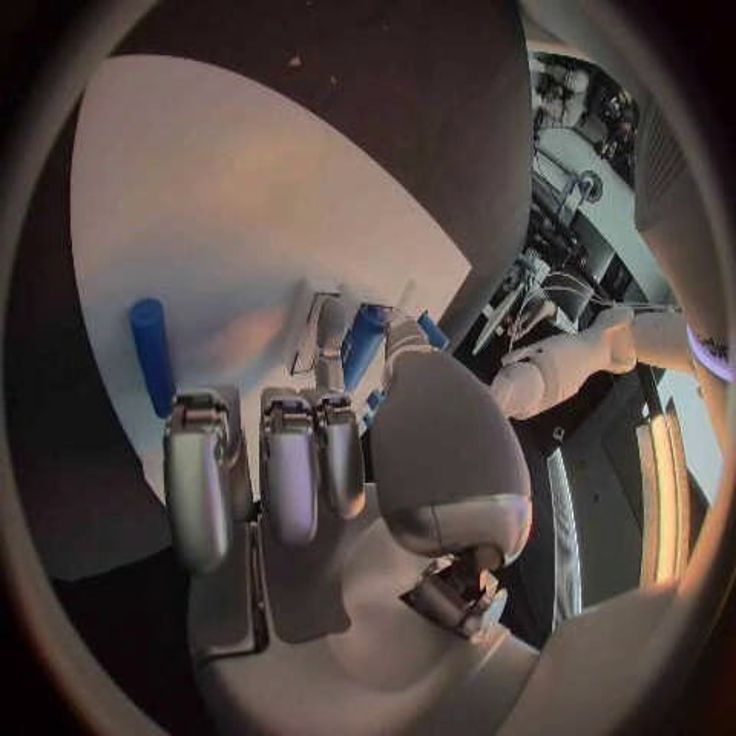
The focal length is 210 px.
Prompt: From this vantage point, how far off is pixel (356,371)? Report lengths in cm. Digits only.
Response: 15.8

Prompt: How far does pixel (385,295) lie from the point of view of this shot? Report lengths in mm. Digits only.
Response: 176

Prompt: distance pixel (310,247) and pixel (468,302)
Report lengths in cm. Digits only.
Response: 39.6

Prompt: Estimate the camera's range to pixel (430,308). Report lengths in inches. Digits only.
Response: 10.3

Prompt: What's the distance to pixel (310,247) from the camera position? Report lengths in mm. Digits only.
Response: 103

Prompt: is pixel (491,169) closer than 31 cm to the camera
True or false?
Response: true

